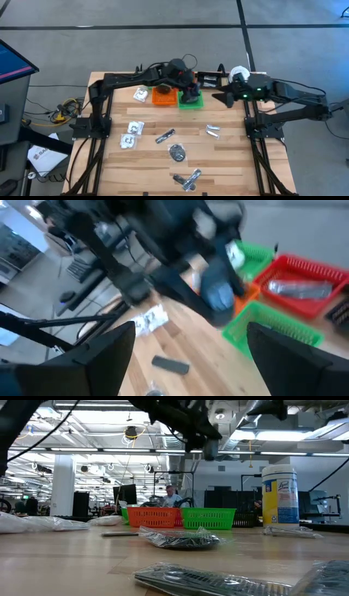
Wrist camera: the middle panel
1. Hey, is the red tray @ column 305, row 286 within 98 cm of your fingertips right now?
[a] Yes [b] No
a
